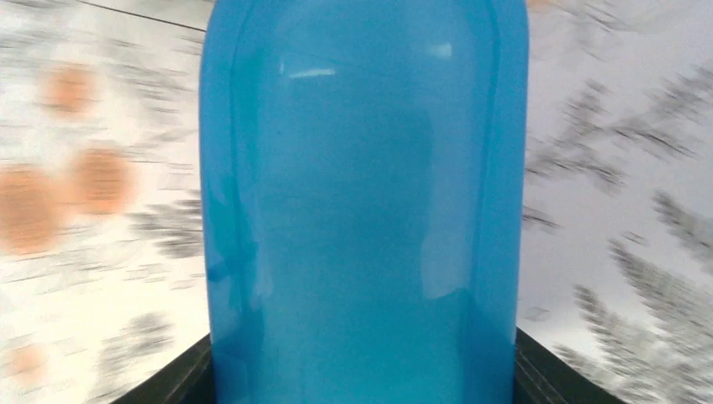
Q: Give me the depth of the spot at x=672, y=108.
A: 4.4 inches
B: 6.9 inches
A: A
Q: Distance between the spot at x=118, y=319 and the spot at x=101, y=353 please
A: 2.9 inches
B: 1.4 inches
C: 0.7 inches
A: C
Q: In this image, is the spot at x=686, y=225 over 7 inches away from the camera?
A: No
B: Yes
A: A
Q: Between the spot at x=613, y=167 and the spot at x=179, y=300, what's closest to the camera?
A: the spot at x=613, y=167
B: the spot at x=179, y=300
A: A
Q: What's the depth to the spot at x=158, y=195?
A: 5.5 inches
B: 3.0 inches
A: A
